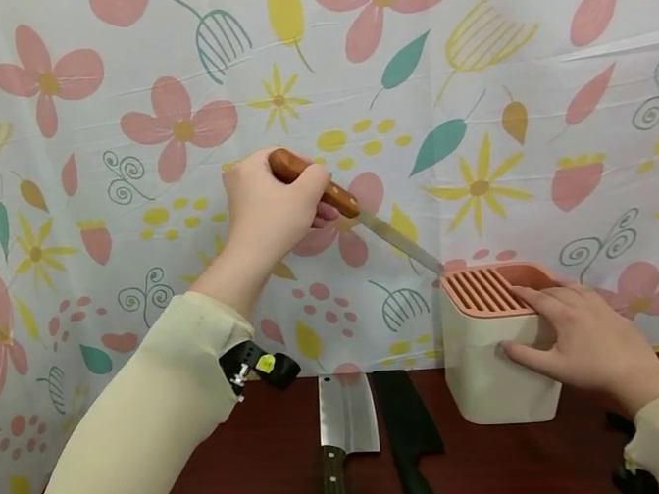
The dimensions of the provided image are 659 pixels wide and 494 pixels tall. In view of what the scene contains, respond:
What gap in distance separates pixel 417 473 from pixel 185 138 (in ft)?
1.794

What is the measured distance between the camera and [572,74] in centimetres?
55.9

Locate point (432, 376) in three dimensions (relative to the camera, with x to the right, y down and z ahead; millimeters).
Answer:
(158, 229, 768)

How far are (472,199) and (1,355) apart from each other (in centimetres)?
61.2

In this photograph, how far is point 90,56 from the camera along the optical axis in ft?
1.730

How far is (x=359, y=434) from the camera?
65.2 centimetres

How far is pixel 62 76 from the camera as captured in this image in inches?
21.03

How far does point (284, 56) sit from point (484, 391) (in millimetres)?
523

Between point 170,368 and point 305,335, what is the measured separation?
0.440m

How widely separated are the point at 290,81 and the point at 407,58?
133mm

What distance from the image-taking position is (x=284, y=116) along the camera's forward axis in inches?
22.36

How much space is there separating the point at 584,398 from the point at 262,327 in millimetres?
457

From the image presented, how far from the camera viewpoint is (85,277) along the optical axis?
2.235ft

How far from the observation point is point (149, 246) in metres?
0.647

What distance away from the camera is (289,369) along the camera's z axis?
1.237 ft

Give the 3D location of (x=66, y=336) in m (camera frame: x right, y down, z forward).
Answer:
(-0.422, 0.160, 0.683)

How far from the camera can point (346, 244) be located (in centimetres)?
66.6

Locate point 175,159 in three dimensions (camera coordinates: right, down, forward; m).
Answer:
(-0.204, -0.130, 0.598)
